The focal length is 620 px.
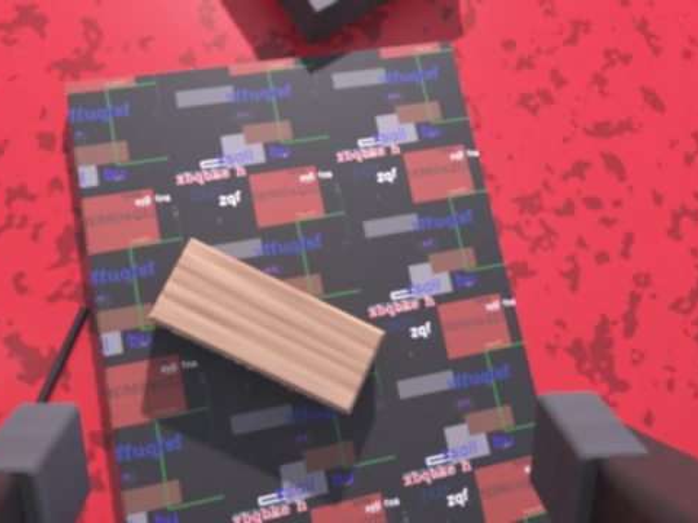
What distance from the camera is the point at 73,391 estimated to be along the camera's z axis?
0.772ft

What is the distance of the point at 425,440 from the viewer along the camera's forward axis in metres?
0.24

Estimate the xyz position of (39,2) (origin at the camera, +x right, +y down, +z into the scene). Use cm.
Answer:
(-13.1, -11.0, 26.1)

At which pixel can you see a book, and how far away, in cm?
(338,227), 25.3 cm

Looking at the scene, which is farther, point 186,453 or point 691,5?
point 691,5

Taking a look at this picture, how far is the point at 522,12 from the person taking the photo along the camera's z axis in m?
0.30

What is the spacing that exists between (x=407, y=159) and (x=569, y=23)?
11.6 centimetres

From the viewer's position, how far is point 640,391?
27.7cm

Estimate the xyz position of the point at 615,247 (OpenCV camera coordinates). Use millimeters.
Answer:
(121, -6, 288)

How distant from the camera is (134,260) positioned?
236 millimetres

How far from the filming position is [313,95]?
262 millimetres

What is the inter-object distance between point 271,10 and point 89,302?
0.15m

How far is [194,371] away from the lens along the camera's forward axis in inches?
9.16

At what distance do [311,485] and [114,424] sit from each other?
0.08m

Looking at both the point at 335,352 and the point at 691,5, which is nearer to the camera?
the point at 335,352

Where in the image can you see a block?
(268,326)

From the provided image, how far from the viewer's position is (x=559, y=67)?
11.81 inches

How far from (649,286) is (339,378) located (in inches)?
6.16
